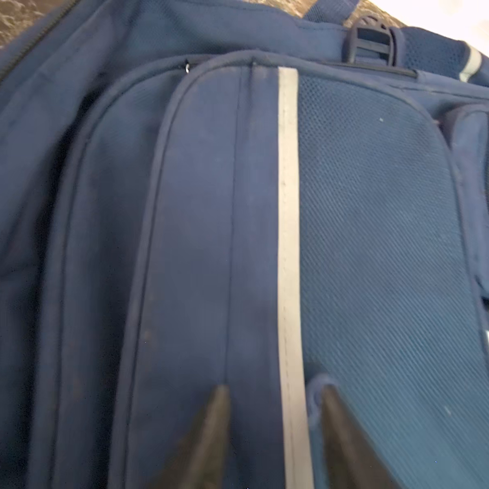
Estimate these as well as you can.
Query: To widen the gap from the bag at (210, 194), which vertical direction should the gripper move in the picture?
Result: Down.
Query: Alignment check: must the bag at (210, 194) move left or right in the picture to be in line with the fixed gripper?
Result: Right.
